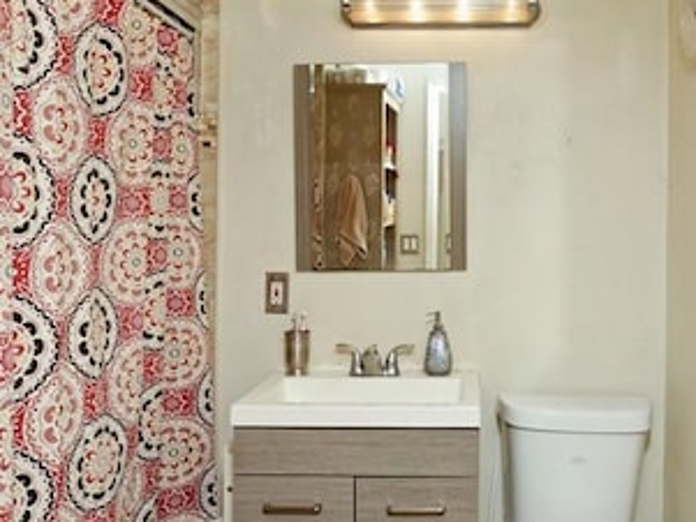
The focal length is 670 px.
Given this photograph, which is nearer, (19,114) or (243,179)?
(19,114)

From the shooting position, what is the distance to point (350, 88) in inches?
81.2

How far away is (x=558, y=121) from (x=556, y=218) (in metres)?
0.30

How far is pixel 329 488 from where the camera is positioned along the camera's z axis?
65.4 inches

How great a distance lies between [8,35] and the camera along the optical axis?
1.23 m

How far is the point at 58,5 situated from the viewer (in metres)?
1.37

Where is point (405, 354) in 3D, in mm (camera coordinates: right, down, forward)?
(187, 285, 2080)

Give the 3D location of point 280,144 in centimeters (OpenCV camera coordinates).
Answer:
(-20, -37, 211)

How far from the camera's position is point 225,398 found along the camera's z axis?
2161mm

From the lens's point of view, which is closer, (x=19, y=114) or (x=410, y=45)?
(x=19, y=114)

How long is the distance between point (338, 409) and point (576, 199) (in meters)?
0.97

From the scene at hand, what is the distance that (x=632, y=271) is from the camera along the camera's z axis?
1.98 metres

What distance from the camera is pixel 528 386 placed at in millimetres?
2033

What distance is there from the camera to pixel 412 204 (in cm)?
206

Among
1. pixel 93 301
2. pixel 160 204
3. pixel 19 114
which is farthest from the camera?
pixel 160 204

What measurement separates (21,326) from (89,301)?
232 millimetres

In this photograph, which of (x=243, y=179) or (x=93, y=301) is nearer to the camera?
(x=93, y=301)

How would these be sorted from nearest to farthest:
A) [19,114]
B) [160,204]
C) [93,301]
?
[19,114], [93,301], [160,204]

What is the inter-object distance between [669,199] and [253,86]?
132 cm

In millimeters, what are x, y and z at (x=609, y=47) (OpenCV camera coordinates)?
(804, -657, 1950)

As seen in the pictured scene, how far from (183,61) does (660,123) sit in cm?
143

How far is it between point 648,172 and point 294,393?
1.25 metres

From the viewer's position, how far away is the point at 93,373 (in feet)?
5.04
